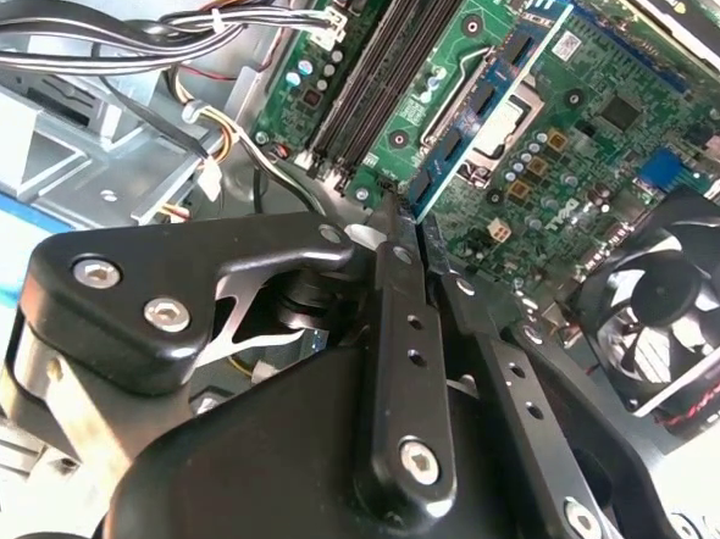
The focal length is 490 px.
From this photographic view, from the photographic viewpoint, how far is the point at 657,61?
0.793 ft

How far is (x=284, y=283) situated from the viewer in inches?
4.48

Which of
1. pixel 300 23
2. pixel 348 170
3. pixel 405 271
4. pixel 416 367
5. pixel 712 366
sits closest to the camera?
pixel 416 367

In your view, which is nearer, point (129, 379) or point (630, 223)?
point (129, 379)

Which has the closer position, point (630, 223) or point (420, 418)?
point (420, 418)

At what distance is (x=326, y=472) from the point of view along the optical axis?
0.067 meters

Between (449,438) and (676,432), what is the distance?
19.8 centimetres

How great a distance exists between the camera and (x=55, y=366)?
0.248ft

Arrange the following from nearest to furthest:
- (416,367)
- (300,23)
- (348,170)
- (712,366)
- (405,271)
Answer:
(416,367), (405,271), (712,366), (300,23), (348,170)

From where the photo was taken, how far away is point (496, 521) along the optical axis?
70 millimetres

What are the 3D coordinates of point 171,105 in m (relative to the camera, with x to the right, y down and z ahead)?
(-0.110, -0.095, 0.279)

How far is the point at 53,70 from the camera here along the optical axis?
193mm

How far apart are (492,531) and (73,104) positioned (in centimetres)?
33.0

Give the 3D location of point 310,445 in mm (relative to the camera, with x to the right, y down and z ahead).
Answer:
(-7, 25, 70)

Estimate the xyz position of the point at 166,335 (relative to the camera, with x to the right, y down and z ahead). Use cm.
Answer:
(-2.8, 1.0, 7.2)

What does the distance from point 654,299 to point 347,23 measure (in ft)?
0.693

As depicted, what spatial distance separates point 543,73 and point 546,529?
0.269 metres

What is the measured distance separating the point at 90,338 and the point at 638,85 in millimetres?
310

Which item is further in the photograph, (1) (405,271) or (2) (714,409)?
(2) (714,409)

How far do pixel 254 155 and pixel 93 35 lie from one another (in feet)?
0.379

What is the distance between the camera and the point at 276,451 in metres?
0.067

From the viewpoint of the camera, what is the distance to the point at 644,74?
27.2 centimetres

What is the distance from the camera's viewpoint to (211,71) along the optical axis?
0.292 m
